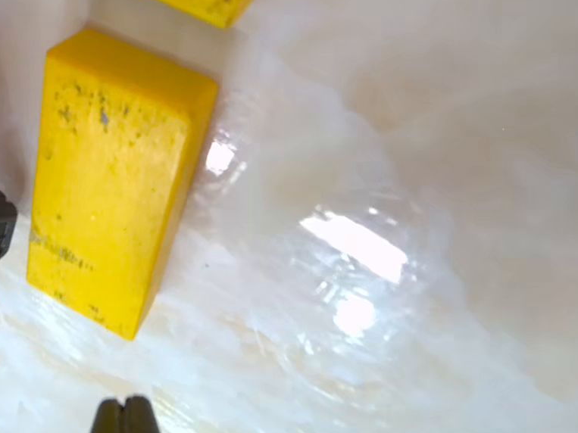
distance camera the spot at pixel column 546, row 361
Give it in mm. 117 millimeters
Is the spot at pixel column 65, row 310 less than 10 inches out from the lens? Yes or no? Yes
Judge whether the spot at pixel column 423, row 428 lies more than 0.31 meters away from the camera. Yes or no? No
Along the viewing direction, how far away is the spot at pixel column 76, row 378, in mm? 156 millimeters
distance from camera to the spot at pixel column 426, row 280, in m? 0.11 meters
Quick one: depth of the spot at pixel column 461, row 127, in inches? 4 inches
